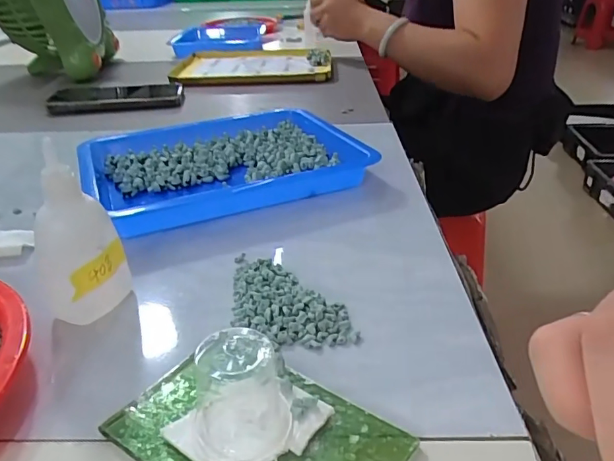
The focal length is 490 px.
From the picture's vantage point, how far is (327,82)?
70.5cm

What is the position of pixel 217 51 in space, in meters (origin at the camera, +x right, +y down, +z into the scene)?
(-0.157, -0.314, 0.864)

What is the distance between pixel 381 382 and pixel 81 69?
72.4 cm

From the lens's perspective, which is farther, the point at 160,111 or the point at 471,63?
the point at 471,63

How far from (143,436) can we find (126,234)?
0.171 meters

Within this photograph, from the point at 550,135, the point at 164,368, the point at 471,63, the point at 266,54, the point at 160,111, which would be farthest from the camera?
the point at 550,135

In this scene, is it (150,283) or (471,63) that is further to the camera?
(471,63)

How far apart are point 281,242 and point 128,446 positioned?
0.521ft

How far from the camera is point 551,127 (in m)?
0.968

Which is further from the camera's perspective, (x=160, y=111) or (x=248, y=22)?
(x=248, y=22)

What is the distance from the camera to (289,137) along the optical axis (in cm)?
46.0

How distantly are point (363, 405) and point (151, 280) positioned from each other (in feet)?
0.490

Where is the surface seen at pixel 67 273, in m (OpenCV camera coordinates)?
(-0.117, 0.021, 0.241)

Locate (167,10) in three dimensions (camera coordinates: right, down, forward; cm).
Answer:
(-41.5, -65.3, 146.3)

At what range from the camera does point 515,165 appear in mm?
987

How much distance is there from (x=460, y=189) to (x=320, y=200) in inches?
28.23

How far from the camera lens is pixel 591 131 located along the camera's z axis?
7.590 feet

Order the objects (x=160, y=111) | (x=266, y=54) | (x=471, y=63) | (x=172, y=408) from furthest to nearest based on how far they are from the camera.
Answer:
1. (x=266, y=54)
2. (x=471, y=63)
3. (x=160, y=111)
4. (x=172, y=408)

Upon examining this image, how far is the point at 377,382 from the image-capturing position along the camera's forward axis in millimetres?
215

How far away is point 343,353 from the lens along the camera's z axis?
23.1 cm

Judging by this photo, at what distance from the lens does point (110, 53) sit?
860 millimetres

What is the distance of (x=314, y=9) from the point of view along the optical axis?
0.784 m

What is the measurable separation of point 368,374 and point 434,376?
0.029 metres
